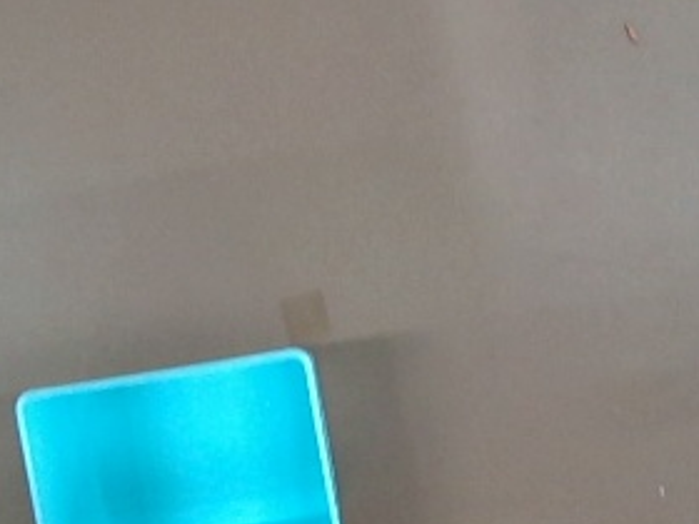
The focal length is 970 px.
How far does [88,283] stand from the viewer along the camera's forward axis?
0.53 meters

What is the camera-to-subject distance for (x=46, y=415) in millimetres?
483

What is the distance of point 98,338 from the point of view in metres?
0.53

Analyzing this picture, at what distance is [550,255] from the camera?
518mm

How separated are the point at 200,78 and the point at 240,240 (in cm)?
9.1

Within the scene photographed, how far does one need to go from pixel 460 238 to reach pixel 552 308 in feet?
0.20

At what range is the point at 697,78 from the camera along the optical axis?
0.51 meters

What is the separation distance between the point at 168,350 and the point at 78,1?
0.20m

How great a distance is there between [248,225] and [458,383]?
14.2 centimetres

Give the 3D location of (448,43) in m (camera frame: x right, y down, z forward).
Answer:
(0.053, -0.117, 0.518)

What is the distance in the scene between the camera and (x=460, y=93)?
1.699ft

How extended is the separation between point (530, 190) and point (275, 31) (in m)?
0.16

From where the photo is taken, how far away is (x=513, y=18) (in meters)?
0.52

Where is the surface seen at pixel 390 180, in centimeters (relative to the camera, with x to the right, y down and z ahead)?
(2.2, -4.4, 52.1)

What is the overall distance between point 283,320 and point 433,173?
0.372ft

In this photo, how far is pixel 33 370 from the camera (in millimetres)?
535

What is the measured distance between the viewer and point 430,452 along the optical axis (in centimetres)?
52.4

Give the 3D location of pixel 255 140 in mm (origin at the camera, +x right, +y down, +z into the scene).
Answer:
(-51, -66, 525)
